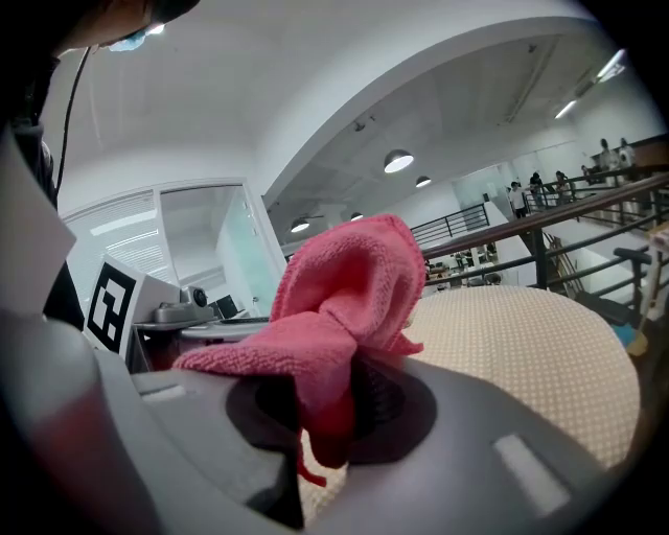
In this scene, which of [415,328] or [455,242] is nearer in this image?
[415,328]

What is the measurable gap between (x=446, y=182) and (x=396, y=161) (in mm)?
5422

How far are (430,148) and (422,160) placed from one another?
565mm

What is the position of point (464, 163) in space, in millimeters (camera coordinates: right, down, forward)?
(5257, -4151, 4672)

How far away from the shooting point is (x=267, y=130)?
1716 mm

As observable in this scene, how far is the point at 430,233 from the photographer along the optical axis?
6.869 metres

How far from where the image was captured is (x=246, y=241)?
6.915ft

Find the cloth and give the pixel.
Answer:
[350,297]

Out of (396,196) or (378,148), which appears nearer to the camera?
(378,148)

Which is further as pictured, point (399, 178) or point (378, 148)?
point (399, 178)

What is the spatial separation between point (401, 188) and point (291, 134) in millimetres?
6394

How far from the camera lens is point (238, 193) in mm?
1875

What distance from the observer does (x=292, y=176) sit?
183.1 centimetres

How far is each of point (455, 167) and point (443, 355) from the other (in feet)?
25.364

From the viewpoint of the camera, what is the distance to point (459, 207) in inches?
225.52

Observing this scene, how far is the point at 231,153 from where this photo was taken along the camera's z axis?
1.722 m

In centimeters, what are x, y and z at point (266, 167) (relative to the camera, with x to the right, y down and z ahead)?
(-95.7, -134.7, 187.0)

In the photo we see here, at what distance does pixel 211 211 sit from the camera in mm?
1574
